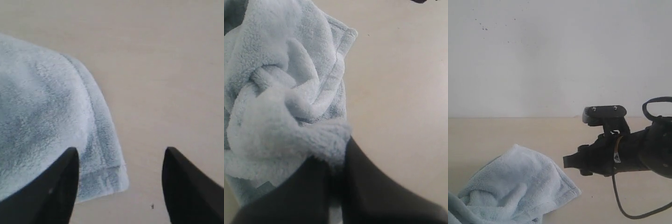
[INFO] the towel at (31, 107) side relative to gripper (left/right): left
[INFO] forward end effector travel left to the towel at (31, 107): 120 mm
